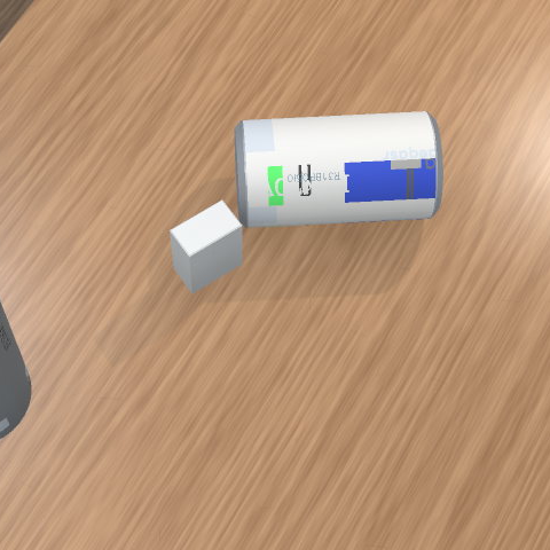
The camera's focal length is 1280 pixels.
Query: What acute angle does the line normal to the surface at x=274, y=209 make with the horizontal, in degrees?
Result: 17
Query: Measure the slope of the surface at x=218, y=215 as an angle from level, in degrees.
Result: 0
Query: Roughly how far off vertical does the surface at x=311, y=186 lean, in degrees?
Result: 43
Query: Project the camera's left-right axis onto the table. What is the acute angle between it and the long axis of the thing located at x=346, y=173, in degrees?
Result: 4
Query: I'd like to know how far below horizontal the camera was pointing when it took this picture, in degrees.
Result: 63
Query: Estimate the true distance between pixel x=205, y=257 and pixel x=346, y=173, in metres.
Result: 0.10
